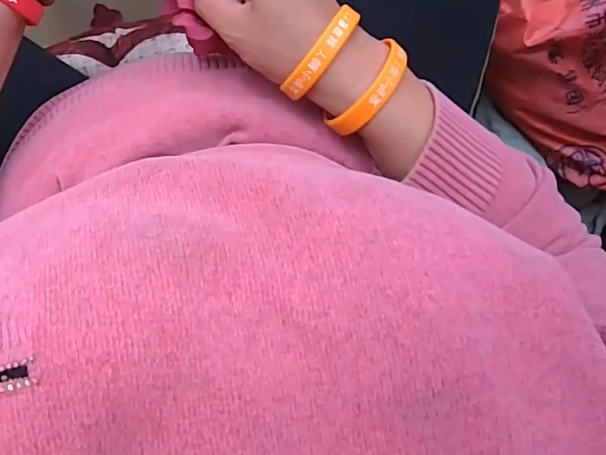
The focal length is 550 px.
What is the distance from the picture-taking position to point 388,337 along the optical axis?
0.576 ft

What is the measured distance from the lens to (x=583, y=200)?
886 mm

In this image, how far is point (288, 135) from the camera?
30.5cm

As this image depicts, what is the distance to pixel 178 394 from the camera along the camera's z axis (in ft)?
0.52

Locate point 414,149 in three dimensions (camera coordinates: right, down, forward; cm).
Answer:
(6.5, -4.2, 30.7)

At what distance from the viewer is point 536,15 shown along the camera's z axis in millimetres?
593

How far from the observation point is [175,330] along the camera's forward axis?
0.16 metres

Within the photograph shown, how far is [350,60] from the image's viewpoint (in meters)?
0.28

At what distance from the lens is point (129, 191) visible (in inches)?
7.96

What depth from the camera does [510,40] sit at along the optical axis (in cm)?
61.4

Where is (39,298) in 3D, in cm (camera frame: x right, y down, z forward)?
(-8.1, 2.4, 15.5)

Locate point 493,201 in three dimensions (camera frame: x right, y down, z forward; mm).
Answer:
(117, -12, 316)
